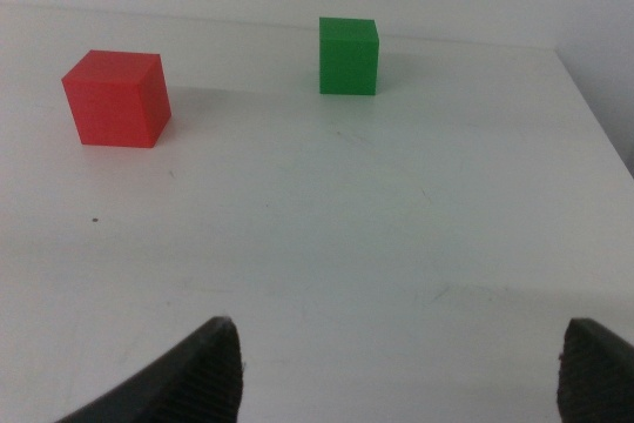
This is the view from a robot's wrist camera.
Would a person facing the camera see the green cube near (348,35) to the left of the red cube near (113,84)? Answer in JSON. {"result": "yes"}
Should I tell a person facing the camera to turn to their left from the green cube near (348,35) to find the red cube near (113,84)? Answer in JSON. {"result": "no"}
